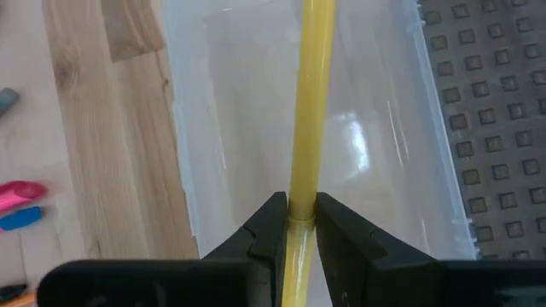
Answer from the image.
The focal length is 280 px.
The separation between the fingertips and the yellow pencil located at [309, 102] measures 4.1cm.
